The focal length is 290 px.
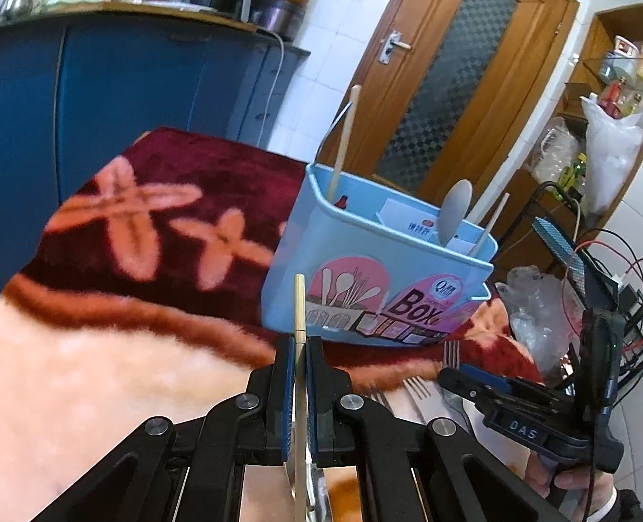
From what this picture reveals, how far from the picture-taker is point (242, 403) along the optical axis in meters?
0.07

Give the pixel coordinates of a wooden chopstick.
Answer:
(298, 308)

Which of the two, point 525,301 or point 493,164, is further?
point 493,164

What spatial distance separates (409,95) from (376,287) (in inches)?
52.20

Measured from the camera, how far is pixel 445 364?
0.771 feet

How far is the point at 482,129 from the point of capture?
46.90 inches

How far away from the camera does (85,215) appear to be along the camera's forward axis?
0.20 m

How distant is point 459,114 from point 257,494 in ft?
5.00

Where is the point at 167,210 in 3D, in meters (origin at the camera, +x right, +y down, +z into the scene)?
(-0.144, -0.048, 0.247)

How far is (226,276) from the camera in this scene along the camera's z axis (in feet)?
0.74

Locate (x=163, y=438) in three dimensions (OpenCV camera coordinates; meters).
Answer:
(-0.040, 0.045, 0.057)

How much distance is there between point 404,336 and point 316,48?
4.904 ft

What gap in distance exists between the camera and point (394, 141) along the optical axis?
133.0 cm

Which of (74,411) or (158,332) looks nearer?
(74,411)

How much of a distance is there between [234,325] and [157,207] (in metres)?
0.14

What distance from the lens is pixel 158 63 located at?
1.657 feet

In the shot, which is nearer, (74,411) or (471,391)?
(74,411)

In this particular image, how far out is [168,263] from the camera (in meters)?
0.21
